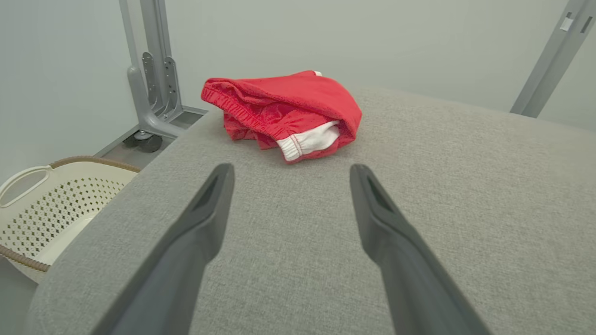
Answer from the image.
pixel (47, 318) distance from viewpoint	7in
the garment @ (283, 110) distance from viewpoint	12in
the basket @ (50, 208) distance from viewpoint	23in
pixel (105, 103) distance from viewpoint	27in
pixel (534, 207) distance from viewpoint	11in
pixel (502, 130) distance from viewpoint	15in
